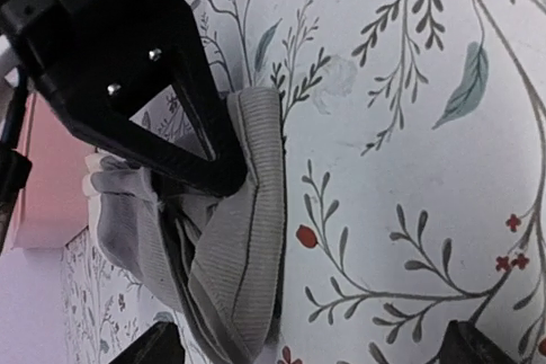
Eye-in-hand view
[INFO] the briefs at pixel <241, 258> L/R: Left
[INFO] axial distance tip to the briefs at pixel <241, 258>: 48 millimeters
